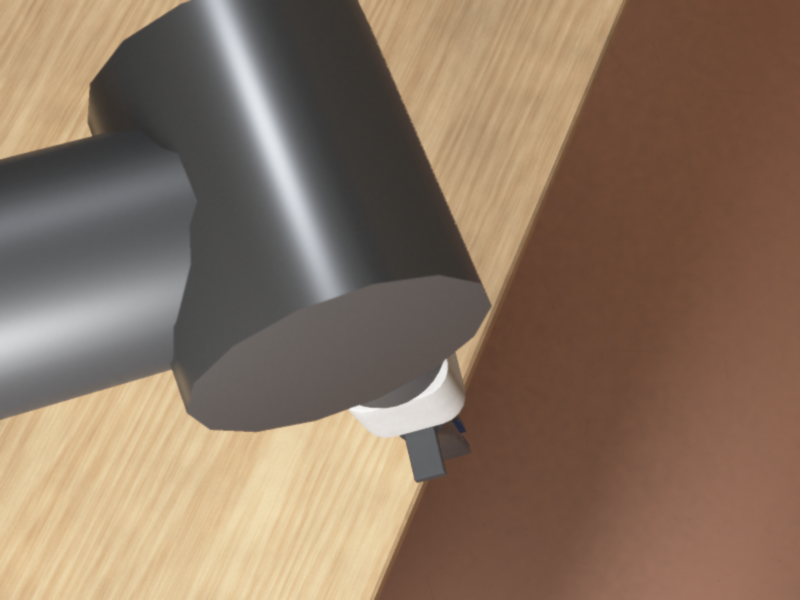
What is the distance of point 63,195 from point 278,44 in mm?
74

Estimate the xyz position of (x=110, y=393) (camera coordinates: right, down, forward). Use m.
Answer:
(-0.164, 0.053, 0.888)

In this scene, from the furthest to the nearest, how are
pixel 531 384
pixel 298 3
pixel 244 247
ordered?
pixel 531 384, pixel 298 3, pixel 244 247

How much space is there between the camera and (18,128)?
3.132 feet

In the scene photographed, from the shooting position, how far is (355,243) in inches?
16.44

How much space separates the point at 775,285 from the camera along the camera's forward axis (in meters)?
1.660

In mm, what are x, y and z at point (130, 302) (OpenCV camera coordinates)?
(-73, 1, 428)

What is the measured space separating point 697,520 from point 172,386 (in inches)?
31.91

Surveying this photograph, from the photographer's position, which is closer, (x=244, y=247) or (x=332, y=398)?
(x=244, y=247)

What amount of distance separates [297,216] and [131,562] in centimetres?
47.5

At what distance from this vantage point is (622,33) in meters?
1.781

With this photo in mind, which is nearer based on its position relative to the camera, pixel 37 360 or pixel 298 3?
pixel 37 360

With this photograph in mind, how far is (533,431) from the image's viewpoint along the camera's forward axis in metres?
1.594

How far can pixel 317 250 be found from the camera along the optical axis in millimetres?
417

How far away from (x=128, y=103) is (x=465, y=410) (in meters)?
1.173

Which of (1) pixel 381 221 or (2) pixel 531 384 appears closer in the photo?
(1) pixel 381 221

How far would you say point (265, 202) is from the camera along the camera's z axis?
1.385 ft

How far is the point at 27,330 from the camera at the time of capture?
1.380ft

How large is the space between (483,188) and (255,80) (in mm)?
512

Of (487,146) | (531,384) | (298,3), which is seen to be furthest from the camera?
(531,384)

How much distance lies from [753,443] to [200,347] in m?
1.243

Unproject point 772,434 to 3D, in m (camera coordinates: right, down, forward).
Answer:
(0.379, 0.137, 1.595)

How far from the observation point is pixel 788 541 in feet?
5.091
